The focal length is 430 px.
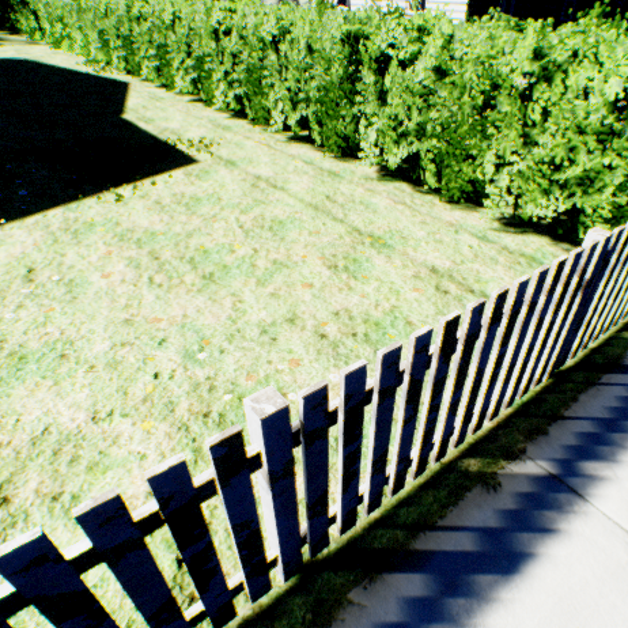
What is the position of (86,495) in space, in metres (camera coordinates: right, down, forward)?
(-1.38, 1.12, 2.74)

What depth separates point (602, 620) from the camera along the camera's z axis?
6.18ft

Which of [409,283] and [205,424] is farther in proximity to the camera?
[409,283]

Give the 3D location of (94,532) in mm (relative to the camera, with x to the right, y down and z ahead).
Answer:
(-630, 638, 1287)

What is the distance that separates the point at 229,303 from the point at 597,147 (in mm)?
4310

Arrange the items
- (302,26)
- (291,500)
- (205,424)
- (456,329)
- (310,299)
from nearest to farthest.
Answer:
(291,500) → (456,329) → (205,424) → (310,299) → (302,26)

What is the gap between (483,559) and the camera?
217 centimetres

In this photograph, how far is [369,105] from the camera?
728 cm

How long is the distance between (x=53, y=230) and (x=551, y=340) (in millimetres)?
5931

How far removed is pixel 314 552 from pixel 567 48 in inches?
219

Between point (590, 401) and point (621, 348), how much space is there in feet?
2.84

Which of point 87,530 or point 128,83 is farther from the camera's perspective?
point 128,83

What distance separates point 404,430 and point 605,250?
1892mm

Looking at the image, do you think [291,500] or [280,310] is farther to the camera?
[280,310]

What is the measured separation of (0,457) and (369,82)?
22.7 ft

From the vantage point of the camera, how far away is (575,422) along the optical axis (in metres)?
2.92

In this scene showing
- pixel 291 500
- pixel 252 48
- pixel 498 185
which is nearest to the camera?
pixel 291 500

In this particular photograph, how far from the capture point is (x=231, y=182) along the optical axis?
7504mm

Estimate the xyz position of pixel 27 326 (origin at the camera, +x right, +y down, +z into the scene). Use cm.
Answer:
(-256, 14, 424)

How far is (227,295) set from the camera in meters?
4.62

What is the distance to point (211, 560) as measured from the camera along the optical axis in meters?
1.70

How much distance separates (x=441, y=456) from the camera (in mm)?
2713

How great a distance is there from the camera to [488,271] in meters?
4.97
